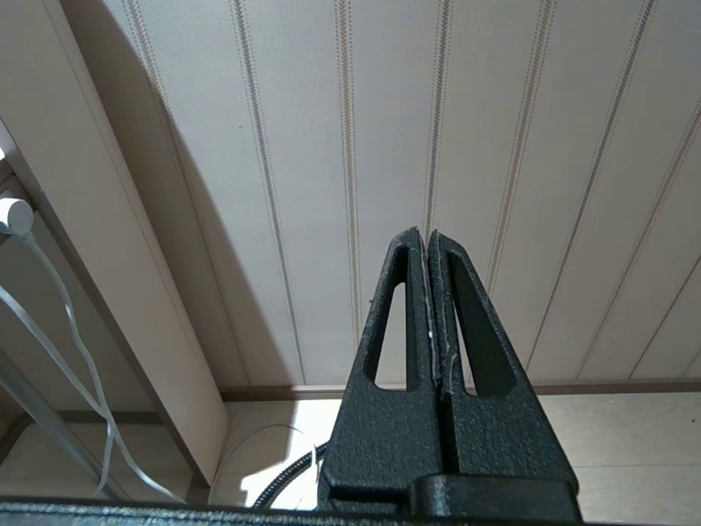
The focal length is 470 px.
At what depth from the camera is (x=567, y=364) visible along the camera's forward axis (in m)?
0.963

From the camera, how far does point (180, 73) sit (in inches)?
24.51

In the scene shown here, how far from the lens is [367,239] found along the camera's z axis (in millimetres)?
780

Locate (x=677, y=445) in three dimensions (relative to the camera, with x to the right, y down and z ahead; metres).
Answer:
(0.673, 0.375, 0.910)

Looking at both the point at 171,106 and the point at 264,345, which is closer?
the point at 171,106

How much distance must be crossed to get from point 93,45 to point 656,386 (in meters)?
1.193

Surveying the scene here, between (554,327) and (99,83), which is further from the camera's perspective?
(554,327)

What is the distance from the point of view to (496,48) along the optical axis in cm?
56.5

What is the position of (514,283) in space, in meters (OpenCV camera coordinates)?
(0.293, 0.037, 0.821)

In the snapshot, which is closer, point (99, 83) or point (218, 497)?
point (99, 83)

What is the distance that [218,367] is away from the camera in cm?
103.7

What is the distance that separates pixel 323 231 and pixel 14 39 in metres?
0.443

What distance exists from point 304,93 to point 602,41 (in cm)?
37.6

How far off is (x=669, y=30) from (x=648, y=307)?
1.642ft

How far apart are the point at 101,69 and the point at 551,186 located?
0.636m

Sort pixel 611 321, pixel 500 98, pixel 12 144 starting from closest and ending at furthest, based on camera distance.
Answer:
pixel 12 144, pixel 500 98, pixel 611 321

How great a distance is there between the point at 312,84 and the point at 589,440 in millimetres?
879

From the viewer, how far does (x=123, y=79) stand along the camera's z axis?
2.062 ft

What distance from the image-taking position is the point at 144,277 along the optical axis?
0.708 m

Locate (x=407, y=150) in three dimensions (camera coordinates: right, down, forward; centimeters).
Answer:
(8.3, -16.1, 66.8)

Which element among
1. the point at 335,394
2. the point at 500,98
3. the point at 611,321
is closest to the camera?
the point at 500,98

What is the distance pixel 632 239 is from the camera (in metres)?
0.729

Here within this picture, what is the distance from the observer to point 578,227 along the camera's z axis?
2.384 ft
